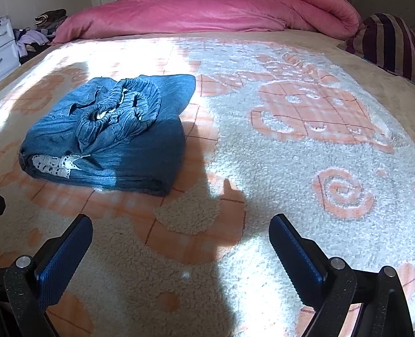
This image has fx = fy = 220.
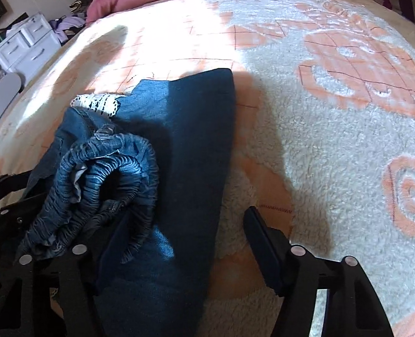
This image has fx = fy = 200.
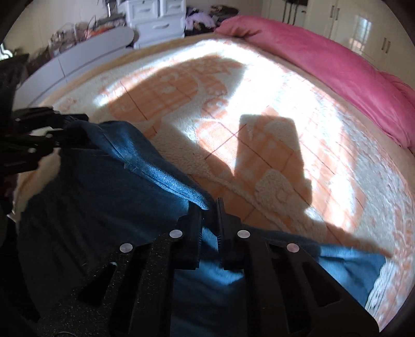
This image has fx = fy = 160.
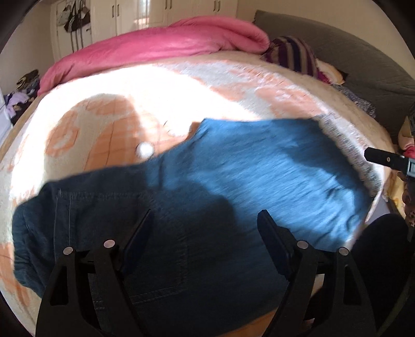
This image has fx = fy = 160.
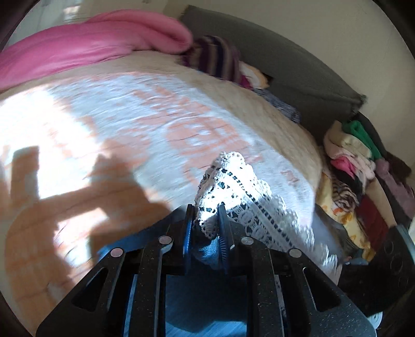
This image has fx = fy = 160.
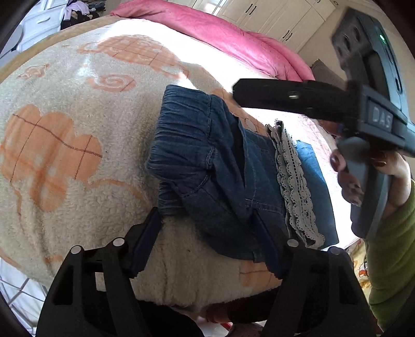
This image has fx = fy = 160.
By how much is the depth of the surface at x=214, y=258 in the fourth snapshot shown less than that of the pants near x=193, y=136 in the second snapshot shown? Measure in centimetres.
2.2

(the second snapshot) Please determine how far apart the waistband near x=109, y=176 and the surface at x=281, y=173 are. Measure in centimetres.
10.7

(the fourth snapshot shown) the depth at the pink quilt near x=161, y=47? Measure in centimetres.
57.7

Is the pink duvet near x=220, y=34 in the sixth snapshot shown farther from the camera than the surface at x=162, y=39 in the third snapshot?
No

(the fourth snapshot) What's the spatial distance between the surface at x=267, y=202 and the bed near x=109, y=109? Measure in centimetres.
32.6

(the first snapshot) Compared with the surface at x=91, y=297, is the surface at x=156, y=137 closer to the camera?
No

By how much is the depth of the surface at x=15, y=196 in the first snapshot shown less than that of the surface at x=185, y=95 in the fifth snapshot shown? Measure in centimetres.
25.6

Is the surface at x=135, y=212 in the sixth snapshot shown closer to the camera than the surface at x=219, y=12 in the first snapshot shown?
Yes

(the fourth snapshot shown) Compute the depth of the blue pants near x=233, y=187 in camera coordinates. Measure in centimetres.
15.6

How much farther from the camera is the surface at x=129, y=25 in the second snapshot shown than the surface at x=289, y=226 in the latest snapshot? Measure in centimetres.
24.4

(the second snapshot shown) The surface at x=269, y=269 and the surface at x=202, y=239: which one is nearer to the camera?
surface at x=269, y=269

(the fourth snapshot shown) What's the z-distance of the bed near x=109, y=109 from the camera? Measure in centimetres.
26.4

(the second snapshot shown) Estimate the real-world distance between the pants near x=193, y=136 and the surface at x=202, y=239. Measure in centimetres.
6.9

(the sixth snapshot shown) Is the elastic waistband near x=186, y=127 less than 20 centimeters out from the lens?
Yes

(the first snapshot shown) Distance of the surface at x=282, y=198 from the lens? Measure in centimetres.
19.3

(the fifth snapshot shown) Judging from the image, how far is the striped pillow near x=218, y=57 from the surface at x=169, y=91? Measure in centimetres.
63.5

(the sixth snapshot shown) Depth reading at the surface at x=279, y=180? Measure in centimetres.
19.6

